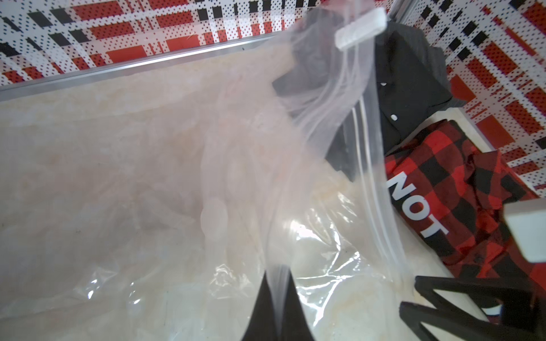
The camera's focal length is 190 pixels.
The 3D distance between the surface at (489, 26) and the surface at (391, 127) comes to 11.9 inches.
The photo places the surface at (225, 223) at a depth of 11.3 inches.
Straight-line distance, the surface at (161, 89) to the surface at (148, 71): 2.1 inches.
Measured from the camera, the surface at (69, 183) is 11.4 inches away.
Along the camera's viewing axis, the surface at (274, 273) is 3.4 inches out.
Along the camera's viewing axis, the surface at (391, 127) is 13.4 inches out.
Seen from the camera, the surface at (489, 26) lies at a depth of 15.0 inches.
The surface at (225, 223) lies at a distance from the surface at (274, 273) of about 8.5 inches.
